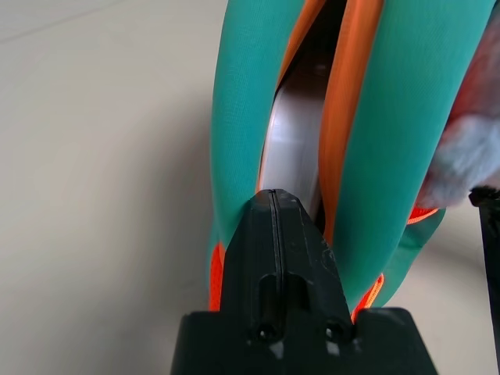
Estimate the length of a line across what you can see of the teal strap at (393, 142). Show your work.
Real size: about 2.5 cm
Edges: (353, 126), (431, 157)
Size in the image = sqrt((431 - 353)^2 + (157 - 126)^2) = 84 px
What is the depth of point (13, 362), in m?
0.165
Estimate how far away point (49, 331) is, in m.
0.178
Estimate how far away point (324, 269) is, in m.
0.078
